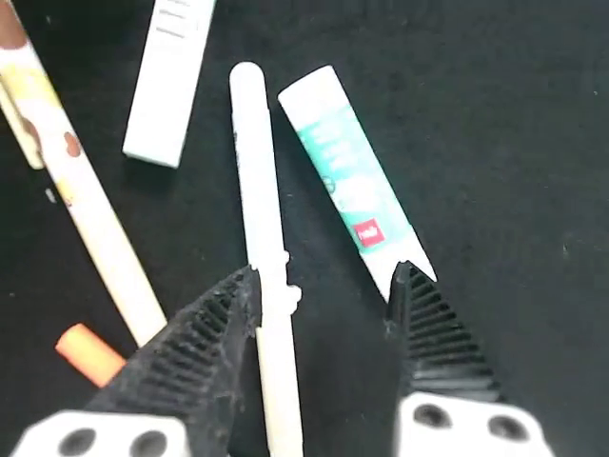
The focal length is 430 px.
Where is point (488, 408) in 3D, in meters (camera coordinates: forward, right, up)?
(0.078, 0.034, -0.033)

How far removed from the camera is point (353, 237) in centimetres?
15.7

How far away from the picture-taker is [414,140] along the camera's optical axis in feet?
0.549

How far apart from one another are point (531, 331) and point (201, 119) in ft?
0.528

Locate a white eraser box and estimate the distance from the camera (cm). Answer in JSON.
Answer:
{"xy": [170, 82], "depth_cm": 13.3}

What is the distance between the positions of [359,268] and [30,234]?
0.369ft

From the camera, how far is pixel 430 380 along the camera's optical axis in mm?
87

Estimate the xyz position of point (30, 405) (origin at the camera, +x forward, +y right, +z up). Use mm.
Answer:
(139, -86, -58)

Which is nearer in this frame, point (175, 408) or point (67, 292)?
point (175, 408)

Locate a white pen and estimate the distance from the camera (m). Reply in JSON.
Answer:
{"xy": [262, 238], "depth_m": 0.143}

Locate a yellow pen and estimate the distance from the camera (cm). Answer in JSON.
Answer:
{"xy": [81, 218], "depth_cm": 13.3}

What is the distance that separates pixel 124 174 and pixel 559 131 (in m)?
0.174

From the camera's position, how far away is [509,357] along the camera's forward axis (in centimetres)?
18.4

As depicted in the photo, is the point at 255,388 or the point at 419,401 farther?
the point at 255,388

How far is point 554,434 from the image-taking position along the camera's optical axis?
0.194 meters

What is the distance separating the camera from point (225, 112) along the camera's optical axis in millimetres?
149

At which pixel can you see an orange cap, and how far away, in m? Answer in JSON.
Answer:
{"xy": [86, 350], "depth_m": 0.135}

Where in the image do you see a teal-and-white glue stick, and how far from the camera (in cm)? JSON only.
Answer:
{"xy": [347, 170], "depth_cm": 14.9}

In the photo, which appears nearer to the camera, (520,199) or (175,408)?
(175,408)

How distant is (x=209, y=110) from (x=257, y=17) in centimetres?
3.6

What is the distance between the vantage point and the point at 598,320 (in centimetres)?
19.5

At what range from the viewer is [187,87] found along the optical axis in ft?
0.442
